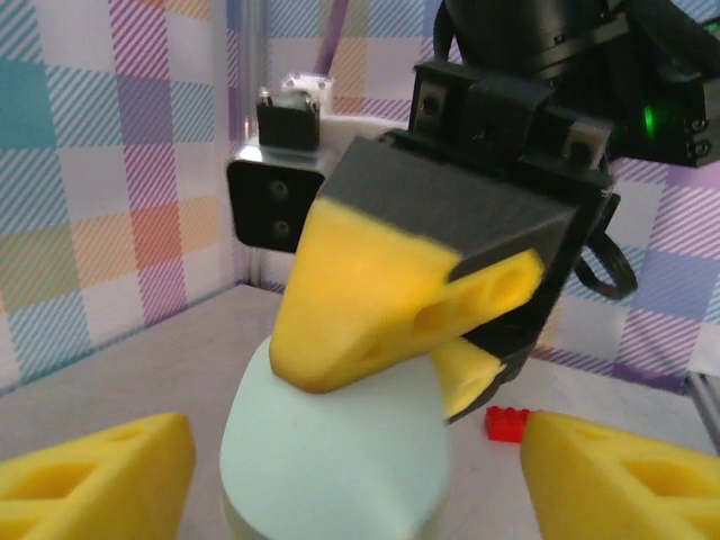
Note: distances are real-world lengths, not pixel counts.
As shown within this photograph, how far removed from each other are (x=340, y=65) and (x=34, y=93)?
0.43 meters

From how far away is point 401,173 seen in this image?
0.10 m

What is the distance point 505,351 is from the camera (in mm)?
131

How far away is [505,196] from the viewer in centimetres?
9.7

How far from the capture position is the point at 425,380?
0.323 ft

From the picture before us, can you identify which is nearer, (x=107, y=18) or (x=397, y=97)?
(x=107, y=18)

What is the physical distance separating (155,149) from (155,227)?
114 mm

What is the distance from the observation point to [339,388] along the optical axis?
3.49 inches

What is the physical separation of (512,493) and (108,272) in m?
0.55

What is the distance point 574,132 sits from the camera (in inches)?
4.53

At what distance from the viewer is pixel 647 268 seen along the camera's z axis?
608 millimetres

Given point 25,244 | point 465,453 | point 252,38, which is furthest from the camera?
point 252,38

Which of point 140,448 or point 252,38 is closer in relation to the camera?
point 140,448

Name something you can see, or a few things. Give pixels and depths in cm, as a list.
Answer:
- green light (650, 116): 18.1 cm

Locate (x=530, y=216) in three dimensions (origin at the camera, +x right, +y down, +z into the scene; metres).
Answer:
(0.037, -0.011, 0.092)

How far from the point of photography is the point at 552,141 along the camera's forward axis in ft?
0.40

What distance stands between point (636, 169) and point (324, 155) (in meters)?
0.58

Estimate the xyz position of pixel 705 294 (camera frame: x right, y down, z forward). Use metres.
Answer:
(0.474, 0.031, 0.588)
